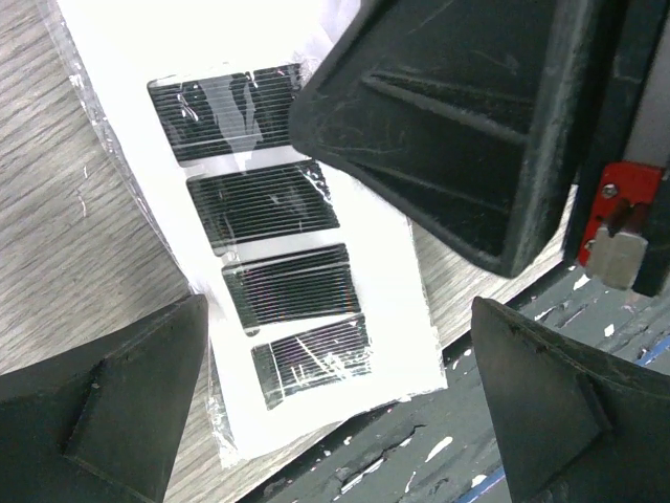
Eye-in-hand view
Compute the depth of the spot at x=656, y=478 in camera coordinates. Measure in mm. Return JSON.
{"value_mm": 62}
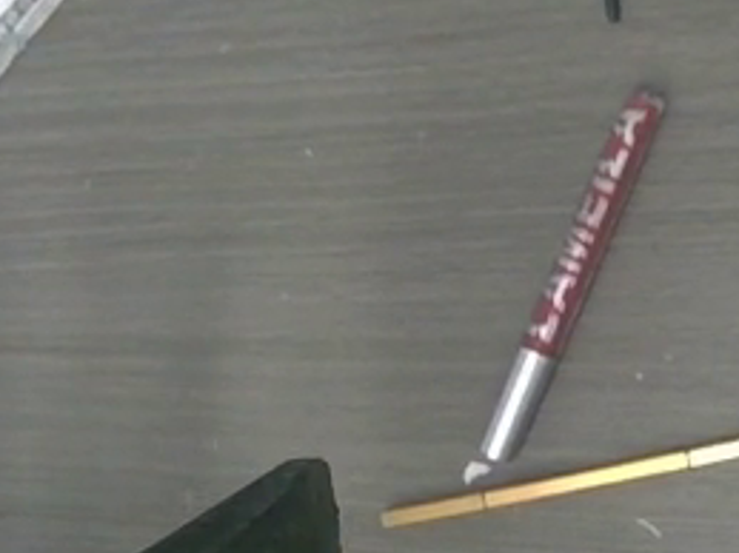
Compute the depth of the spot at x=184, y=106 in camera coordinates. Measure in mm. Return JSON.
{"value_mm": 492}
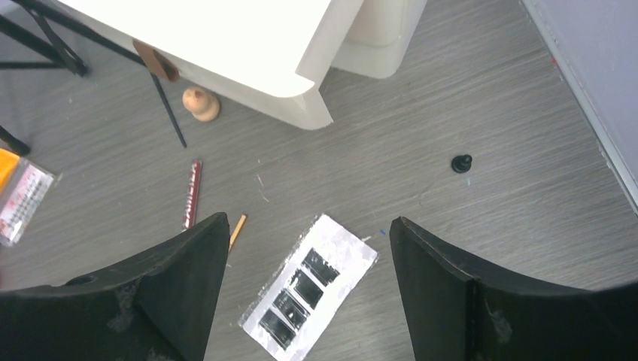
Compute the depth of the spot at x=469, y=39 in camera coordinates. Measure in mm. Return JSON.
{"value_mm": 399}
